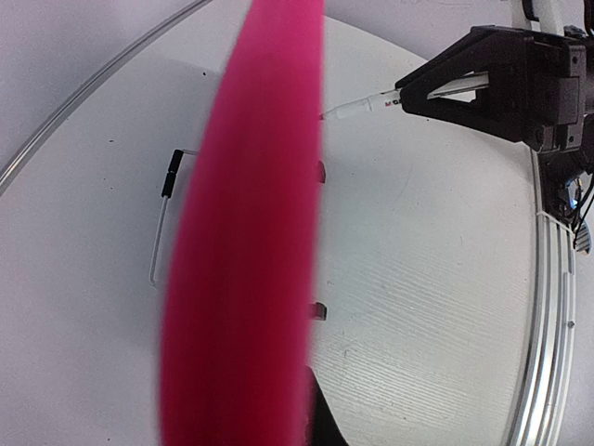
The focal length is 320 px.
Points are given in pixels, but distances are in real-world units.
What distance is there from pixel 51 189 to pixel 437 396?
0.508 m

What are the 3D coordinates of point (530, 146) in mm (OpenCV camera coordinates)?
(142, -42, 146)

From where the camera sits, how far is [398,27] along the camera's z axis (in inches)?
21.56

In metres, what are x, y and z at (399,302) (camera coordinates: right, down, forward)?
(0.119, 0.091, 0.317)

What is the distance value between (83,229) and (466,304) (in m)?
0.450

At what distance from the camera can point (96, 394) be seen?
23.1 centimetres

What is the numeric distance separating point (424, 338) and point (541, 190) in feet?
1.206

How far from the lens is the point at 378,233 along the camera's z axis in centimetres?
35.1

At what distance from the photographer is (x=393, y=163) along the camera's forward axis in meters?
0.402

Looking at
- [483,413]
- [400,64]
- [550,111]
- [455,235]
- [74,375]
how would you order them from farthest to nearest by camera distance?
[400,64], [455,235], [483,413], [74,375], [550,111]

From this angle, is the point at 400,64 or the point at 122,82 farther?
the point at 400,64

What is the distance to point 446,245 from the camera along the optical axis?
1.170ft

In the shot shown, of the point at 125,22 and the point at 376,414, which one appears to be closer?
the point at 376,414

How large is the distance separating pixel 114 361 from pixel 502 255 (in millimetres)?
482

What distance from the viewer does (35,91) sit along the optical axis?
12.99 inches

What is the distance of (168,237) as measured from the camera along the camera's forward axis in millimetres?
315

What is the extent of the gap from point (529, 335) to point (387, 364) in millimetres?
222

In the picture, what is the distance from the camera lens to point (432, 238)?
1.177 ft

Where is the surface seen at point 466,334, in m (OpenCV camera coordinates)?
(0.205, 0.135, 0.308)

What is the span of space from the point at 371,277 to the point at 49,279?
1.153 ft

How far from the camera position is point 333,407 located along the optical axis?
26.1 centimetres

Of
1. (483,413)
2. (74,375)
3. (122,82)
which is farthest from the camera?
(122,82)

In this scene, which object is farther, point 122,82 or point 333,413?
point 122,82
